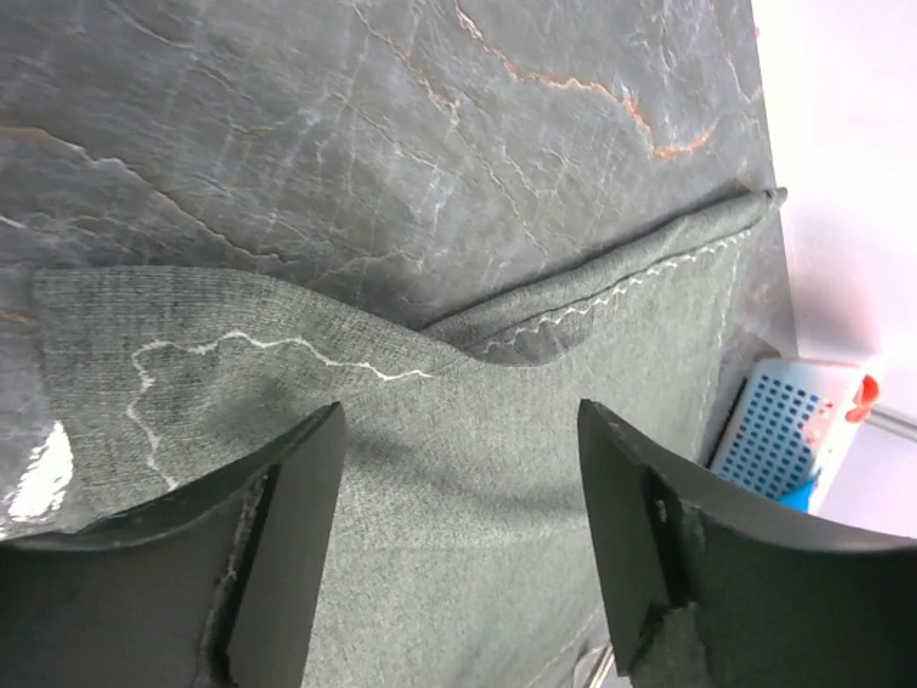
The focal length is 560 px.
Operator: Along the approach vector, what's the offset from the TCP to the cloth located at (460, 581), in millimeters?
Robot: 25 millimetres
